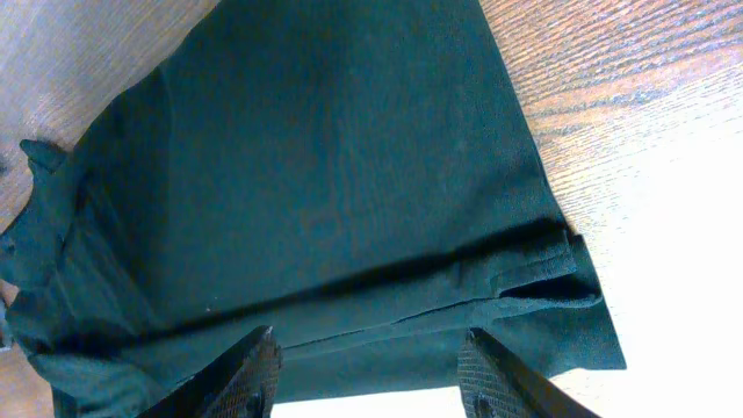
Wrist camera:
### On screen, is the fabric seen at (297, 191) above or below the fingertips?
above

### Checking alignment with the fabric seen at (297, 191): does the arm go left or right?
left

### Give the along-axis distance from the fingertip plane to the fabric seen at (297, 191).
around 177 millimetres

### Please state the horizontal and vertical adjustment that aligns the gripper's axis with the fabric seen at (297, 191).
51 millimetres left, 29 millimetres down

